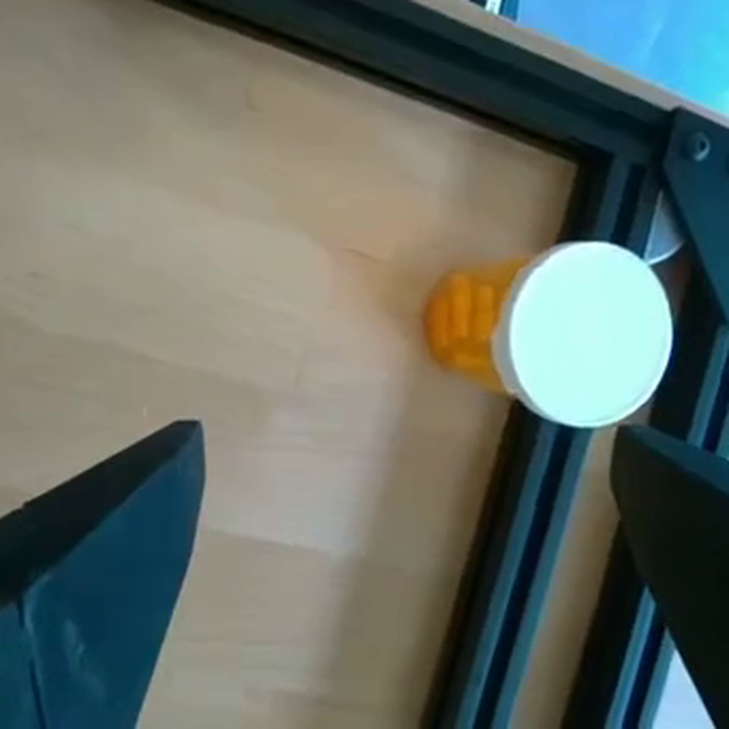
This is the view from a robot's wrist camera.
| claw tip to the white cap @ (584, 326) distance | 7.7 centimeters |
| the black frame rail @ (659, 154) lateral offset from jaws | right: 9.1 centimeters |
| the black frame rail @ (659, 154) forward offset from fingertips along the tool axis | 12.9 centimeters |
